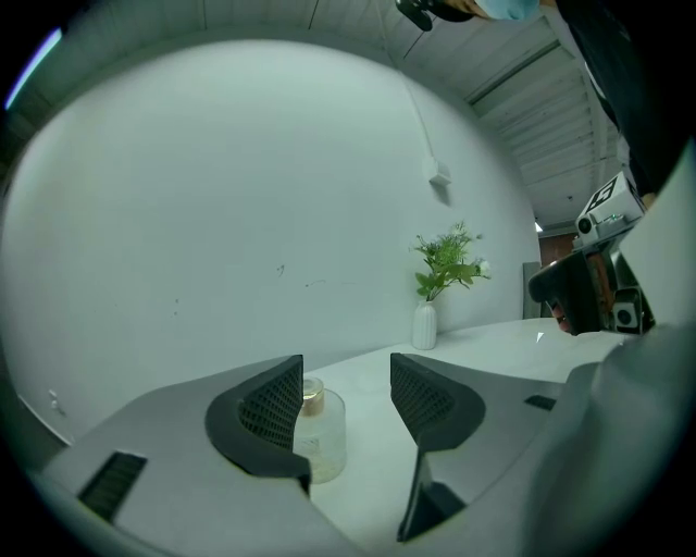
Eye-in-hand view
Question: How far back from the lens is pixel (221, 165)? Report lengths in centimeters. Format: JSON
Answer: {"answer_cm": 31.0}

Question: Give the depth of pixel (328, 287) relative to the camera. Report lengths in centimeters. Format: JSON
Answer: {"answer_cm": 39.0}

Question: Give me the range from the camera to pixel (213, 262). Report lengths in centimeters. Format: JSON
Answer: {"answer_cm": 30.5}

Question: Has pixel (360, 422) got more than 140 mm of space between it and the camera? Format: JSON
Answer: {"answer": true}

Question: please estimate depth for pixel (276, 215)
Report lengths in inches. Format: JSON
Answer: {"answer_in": 14.0}

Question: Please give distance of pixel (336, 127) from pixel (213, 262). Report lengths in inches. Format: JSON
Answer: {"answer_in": 20.9}

